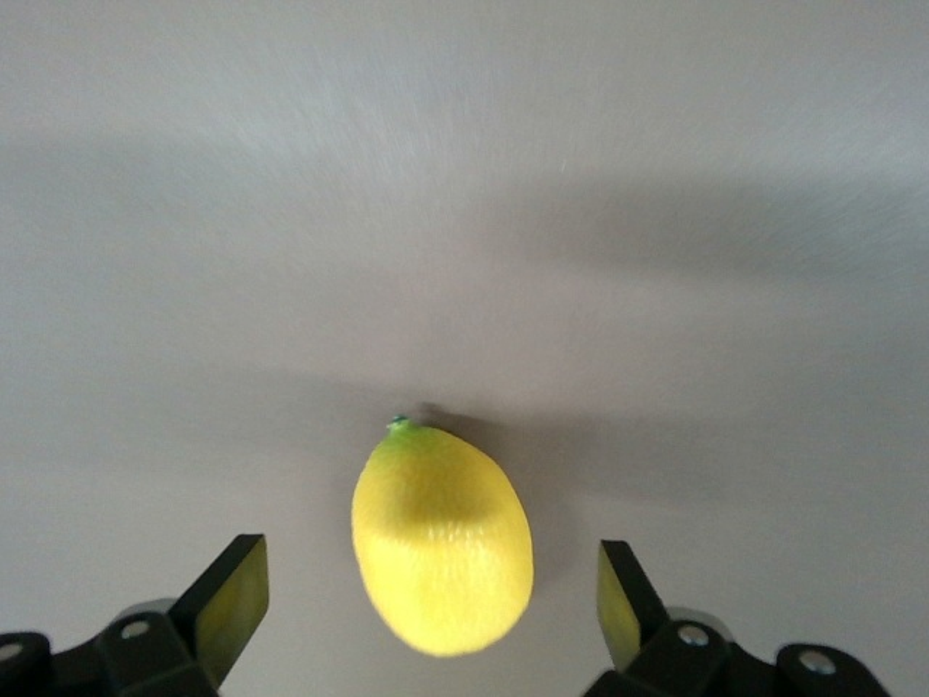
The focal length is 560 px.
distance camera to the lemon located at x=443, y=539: 18cm.
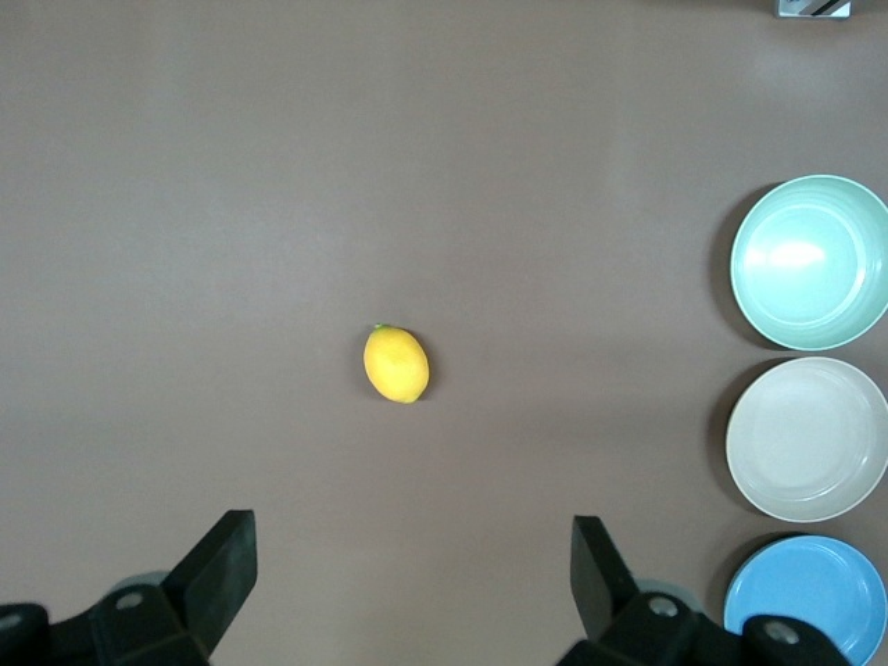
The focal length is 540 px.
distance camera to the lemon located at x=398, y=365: 58cm.
